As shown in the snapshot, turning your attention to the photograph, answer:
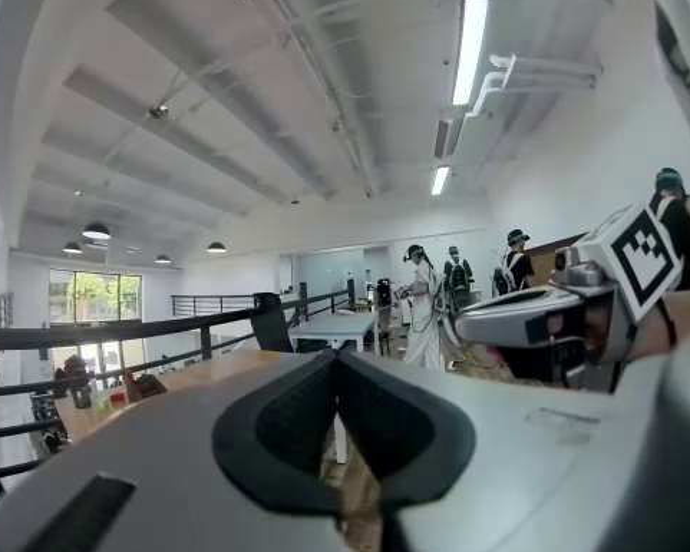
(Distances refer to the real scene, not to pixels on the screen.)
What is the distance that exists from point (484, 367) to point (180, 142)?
19.163 feet

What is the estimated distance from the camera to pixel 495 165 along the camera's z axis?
353.0cm

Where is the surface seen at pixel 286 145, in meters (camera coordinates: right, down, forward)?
(-1.057, -2.366, 3.396)

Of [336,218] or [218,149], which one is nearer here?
[218,149]

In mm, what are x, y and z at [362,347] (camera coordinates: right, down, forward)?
(163, 671, 2009)

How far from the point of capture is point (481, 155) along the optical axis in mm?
3264

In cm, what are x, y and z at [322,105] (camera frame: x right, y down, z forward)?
(-26.5, -217.1, 223.8)

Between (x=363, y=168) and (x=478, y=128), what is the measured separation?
2.14 m

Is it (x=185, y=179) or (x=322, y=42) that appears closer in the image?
(x=322, y=42)

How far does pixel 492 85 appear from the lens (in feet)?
4.46

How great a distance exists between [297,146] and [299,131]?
0.46 meters

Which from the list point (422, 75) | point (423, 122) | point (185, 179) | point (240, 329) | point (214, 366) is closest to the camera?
point (214, 366)

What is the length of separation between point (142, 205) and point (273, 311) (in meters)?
5.57

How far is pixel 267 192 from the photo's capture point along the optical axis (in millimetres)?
5172

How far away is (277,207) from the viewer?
6.01 meters

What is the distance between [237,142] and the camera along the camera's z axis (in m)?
3.19

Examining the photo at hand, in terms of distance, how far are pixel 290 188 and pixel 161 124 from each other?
3434mm

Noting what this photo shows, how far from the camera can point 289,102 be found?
7.800ft

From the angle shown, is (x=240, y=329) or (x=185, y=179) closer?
(x=185, y=179)

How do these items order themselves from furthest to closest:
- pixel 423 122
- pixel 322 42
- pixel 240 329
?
pixel 240 329
pixel 423 122
pixel 322 42

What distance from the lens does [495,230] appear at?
15.091ft

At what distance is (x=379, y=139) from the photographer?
325.8cm

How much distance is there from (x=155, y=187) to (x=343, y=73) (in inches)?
181.32
